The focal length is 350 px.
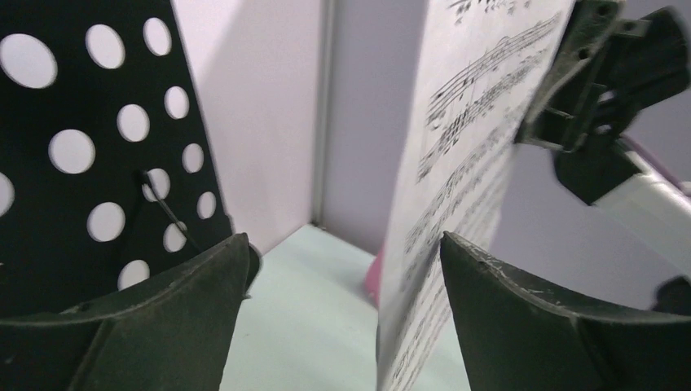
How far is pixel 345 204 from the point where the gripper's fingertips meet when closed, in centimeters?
88.7

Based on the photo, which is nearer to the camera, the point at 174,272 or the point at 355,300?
the point at 174,272

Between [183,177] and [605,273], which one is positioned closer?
[183,177]

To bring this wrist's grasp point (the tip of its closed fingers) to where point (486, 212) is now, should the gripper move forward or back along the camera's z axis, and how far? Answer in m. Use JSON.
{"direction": "forward", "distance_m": 0.056}

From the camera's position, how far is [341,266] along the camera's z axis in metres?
0.944

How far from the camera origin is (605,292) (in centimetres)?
74.4

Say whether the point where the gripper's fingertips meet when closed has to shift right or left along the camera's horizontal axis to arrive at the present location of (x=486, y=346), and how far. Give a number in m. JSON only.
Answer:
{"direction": "right", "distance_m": 0.041}

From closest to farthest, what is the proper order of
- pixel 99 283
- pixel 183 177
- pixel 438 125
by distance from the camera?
pixel 438 125 < pixel 99 283 < pixel 183 177

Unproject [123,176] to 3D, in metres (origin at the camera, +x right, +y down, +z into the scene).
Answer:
(-0.132, -0.010, 0.201)

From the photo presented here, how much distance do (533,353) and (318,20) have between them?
86.5cm

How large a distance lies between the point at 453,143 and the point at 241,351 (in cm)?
72.6

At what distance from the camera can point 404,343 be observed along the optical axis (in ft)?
0.485

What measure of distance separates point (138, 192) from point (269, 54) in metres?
0.578

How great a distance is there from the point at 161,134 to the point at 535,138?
0.804ft

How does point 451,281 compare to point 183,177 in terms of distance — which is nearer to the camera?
point 451,281

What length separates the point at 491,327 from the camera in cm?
9.6

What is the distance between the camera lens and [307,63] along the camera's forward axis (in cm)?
82.8

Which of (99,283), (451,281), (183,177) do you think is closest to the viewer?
(451,281)

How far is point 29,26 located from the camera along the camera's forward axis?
0.498 feet

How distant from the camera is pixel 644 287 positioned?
700mm

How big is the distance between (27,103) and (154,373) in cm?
14.6

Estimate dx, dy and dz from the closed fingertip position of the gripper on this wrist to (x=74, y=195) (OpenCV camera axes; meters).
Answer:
(-0.135, -0.018, 0.021)

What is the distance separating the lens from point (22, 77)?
14.8 centimetres

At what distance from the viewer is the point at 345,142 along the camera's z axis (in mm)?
947

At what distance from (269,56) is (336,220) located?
53.2 cm

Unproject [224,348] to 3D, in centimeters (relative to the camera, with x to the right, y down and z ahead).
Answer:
(-4.3, 5.3, 11.8)

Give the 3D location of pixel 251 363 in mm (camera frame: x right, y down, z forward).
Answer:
(-196, 338, 689)
